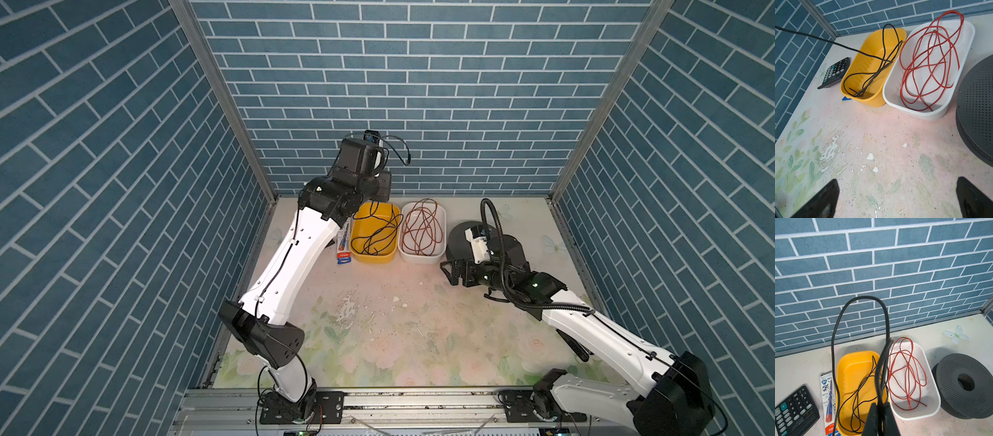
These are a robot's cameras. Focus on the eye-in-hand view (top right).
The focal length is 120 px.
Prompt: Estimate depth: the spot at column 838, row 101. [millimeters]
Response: 488 mm.

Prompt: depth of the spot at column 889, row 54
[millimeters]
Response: 454 mm.

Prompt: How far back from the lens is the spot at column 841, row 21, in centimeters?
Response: 66.6 cm.

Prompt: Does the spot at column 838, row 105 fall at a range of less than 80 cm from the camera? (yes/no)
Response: Yes.

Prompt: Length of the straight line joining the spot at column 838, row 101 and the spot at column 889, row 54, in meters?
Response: 0.254 m.

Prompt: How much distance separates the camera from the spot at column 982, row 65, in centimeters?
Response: 21.6 cm.

